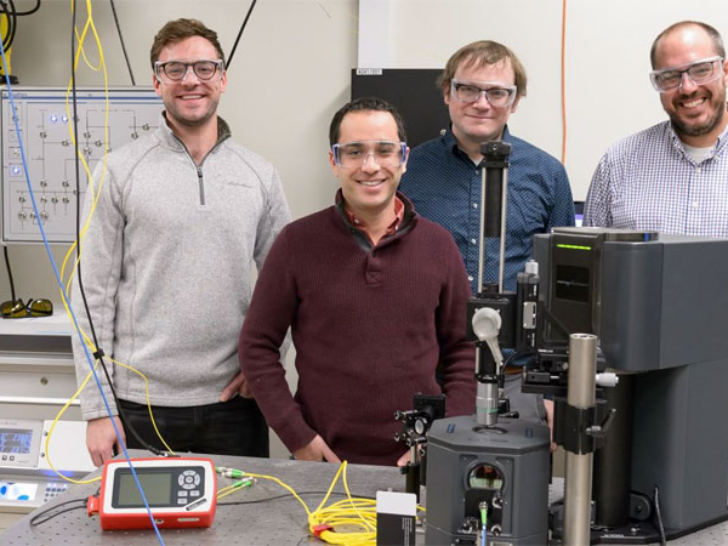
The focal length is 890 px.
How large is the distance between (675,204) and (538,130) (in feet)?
3.60

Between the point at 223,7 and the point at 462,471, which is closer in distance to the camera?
the point at 462,471

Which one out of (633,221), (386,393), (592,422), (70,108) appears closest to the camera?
(592,422)

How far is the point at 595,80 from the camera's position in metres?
3.33

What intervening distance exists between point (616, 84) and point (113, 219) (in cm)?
197

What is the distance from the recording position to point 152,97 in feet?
9.98

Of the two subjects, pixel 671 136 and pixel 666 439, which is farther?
pixel 671 136

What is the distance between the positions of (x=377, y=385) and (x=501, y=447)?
78cm

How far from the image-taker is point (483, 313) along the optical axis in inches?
50.1

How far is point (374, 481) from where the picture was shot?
1.70 metres

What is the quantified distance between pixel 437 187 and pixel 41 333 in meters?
1.26

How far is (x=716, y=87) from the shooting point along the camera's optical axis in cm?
233

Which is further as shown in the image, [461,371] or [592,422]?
[461,371]

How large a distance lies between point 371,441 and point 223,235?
2.29 feet

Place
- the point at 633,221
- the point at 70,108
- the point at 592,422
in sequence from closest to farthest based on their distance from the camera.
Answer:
the point at 592,422 < the point at 633,221 < the point at 70,108

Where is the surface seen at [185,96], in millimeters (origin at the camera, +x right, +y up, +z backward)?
(-474, 468, -2379)

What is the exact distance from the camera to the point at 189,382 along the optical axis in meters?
2.34

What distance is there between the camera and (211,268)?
2331 millimetres

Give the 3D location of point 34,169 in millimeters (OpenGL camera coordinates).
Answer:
(-1142, 360, -3126)

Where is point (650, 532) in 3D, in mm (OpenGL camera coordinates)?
(459, -415, -1413)

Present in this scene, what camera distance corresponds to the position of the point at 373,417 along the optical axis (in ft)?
6.58

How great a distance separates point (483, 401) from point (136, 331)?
1.27m

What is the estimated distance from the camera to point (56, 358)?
2.70 m
